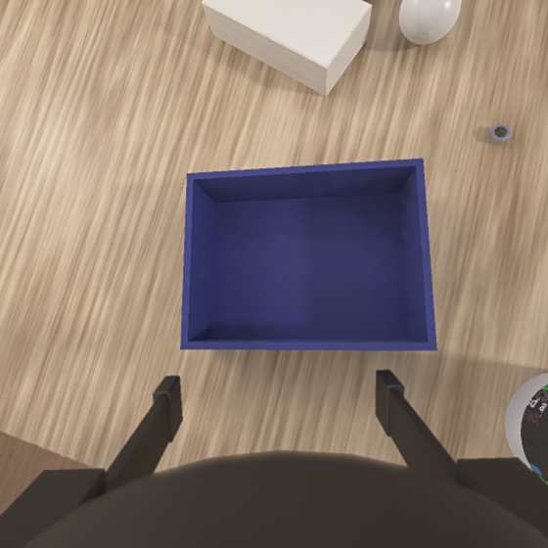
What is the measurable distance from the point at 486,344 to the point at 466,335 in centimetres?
1.1

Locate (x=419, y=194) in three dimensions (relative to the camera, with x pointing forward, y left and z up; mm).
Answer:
(170, -70, 39)

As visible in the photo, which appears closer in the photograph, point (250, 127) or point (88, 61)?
point (250, 127)

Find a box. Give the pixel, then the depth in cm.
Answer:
(295,34), 20.7 cm

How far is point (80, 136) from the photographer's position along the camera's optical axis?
0.812ft

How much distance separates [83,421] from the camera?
21.6 cm

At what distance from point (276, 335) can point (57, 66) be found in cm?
25.5

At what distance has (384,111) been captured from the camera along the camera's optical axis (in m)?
0.220

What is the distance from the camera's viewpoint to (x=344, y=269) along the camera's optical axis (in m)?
0.205

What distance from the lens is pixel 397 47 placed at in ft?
0.739

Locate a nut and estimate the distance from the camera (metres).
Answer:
[500,129], 0.206 metres

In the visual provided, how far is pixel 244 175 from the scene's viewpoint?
184mm

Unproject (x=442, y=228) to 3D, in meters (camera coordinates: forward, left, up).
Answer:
(0.204, -0.098, 0.026)

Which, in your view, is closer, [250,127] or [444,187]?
[444,187]

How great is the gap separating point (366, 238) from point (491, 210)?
2.86 inches

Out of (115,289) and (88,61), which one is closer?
(115,289)

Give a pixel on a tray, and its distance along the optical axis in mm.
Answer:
[308, 258], 209 mm

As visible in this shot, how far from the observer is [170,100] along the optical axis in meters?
0.242

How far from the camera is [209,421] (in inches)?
8.10

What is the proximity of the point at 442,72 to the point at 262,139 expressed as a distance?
11.9 cm
